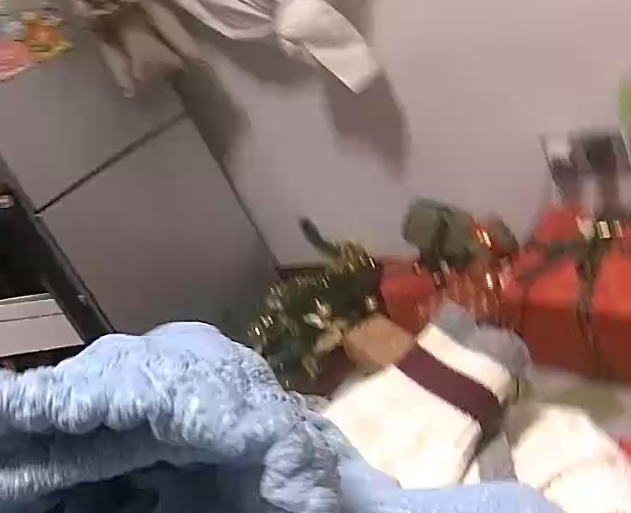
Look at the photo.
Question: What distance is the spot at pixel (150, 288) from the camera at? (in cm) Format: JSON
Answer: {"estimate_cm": 145.3}

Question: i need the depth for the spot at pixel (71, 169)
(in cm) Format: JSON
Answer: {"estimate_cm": 133.8}

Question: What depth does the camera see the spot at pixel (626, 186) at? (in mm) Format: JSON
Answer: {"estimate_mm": 1160}

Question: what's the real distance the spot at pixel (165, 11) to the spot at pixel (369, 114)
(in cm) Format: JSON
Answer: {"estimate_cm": 49.5}

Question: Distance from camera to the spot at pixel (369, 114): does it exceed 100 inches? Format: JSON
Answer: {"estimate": false}

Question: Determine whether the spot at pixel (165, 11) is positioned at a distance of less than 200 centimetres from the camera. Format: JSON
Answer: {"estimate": true}

